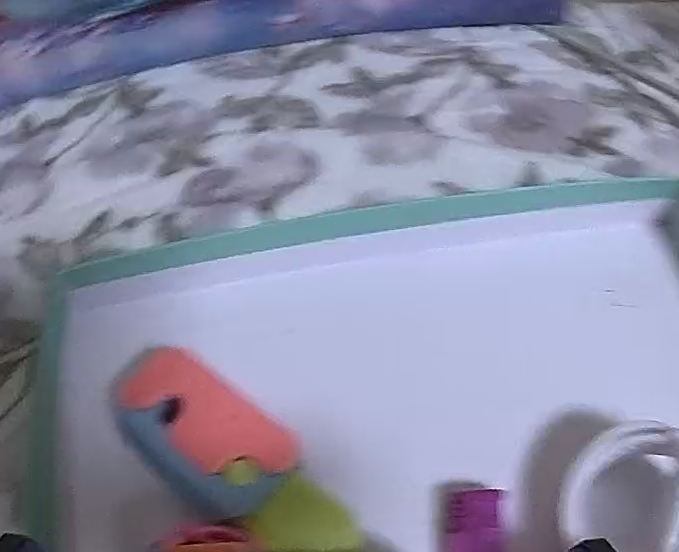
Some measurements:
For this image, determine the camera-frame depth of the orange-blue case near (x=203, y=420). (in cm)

21.2

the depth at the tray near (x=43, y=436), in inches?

8.3

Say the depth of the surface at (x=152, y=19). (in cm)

35.2

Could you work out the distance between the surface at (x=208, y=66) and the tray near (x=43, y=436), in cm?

25.6

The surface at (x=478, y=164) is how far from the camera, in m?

0.303

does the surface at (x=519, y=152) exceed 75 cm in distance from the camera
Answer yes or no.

No

